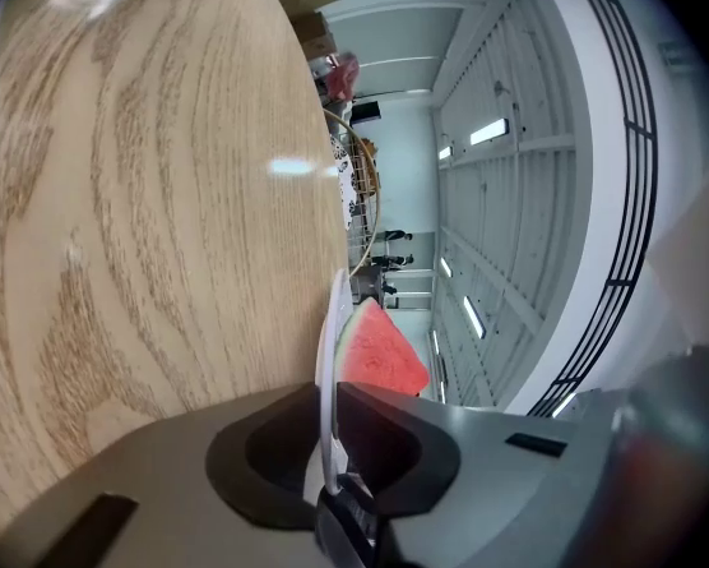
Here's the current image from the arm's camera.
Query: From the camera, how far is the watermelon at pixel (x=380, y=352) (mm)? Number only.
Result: 118
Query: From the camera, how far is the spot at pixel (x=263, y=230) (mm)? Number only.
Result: 76
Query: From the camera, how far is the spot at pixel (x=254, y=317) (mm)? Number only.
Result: 69
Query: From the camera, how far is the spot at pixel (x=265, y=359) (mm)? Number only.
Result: 73
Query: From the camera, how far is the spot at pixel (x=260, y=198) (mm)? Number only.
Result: 74
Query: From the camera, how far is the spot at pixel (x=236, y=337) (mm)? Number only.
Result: 59
